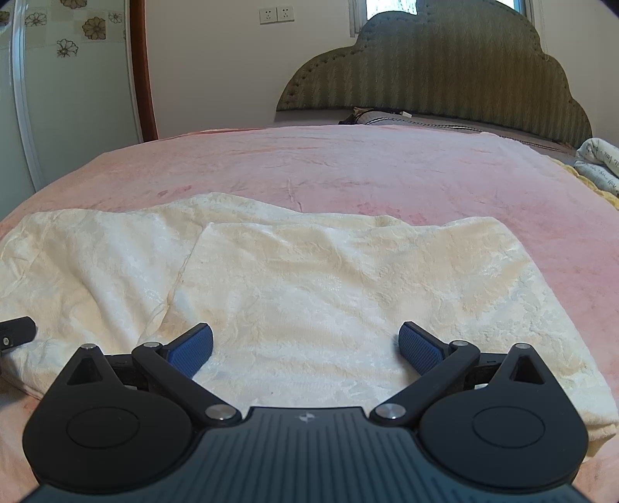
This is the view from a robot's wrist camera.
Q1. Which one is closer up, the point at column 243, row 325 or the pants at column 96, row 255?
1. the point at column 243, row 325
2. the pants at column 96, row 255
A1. 1

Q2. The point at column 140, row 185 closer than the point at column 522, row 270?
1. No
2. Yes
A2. 1

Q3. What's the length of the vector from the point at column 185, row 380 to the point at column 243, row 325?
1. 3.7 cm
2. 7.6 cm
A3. 2

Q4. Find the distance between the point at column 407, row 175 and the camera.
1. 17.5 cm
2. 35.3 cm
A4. 2

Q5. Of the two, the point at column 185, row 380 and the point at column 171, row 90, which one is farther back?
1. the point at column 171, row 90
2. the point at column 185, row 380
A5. 1

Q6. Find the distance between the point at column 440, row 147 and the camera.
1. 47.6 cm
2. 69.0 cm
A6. 1

